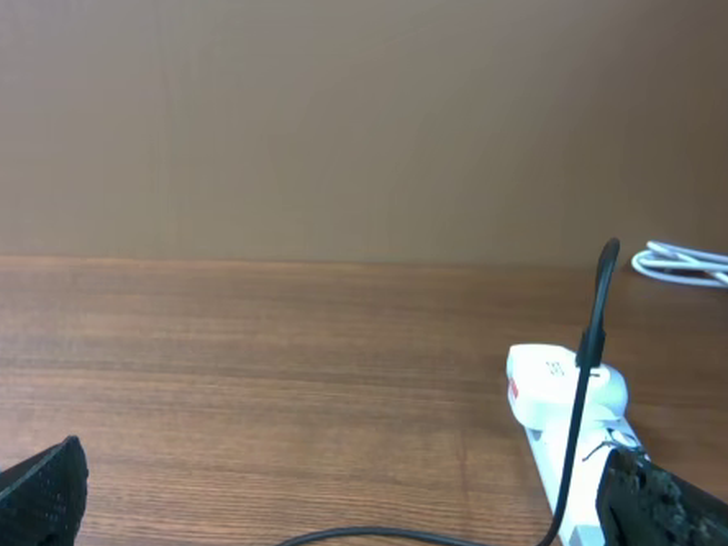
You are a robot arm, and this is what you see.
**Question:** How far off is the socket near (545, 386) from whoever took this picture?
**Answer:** 33.9 cm

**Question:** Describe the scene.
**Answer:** A brown wood-grain table stands against a plain brownish backdrop. On the right are a white power strip, a black cable rising in front of it and a coiled white cable further back. Dark gripper fingers show at the lower left and lower right edges.

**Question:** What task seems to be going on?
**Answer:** Handling a black cable near a power strip

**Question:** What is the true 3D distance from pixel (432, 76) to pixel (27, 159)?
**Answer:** 46.6 cm

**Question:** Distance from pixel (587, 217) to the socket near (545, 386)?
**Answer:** 34.4 cm

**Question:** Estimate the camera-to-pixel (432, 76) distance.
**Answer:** 55.5 cm

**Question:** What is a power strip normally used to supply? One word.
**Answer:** Electricity

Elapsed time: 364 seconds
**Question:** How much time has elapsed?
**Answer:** 364 seconds

